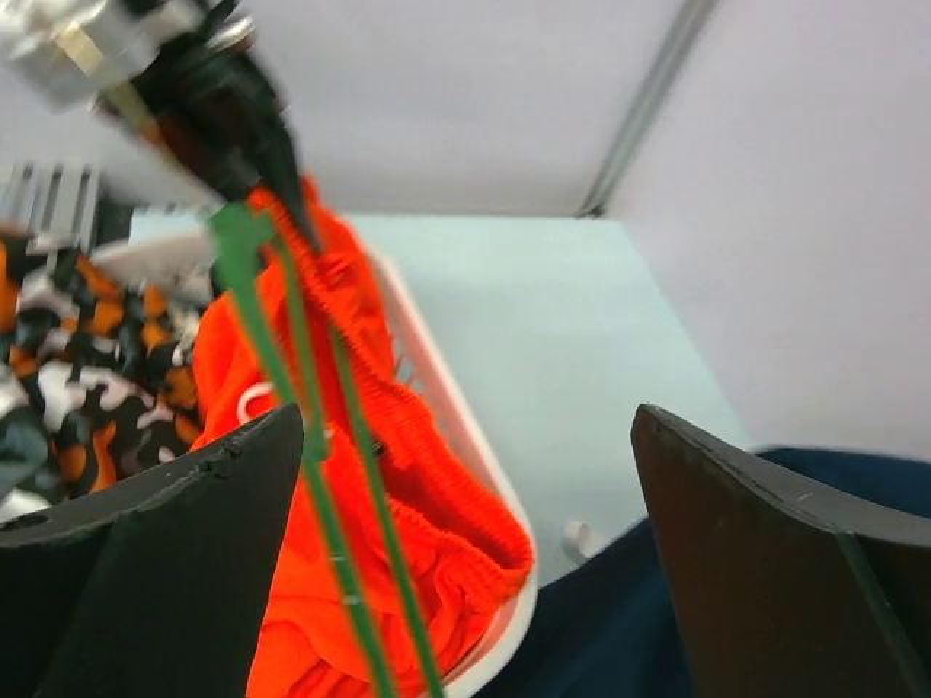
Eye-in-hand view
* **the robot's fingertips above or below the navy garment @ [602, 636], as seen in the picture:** above
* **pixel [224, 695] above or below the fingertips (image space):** below
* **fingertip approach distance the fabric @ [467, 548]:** 3cm
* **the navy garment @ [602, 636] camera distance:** 31cm
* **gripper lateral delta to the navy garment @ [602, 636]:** right by 8cm
